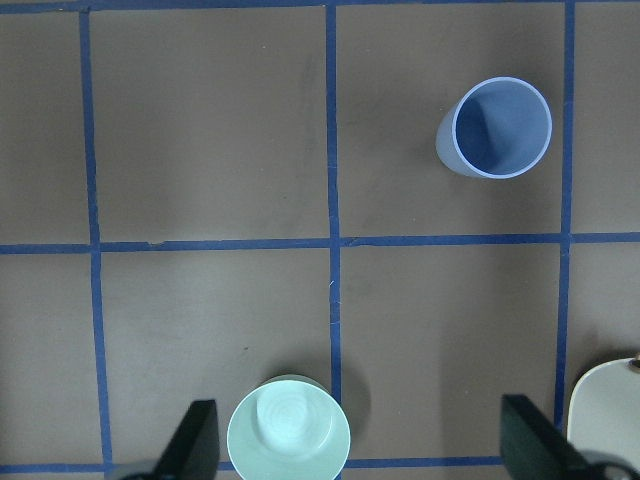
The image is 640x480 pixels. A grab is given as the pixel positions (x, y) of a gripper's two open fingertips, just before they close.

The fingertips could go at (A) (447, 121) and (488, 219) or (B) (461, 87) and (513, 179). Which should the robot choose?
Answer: B

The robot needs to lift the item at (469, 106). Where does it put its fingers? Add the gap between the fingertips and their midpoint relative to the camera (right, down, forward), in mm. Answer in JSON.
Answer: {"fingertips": [[470, 82], [504, 184]], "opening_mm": 90, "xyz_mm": [139, -89, 390]}

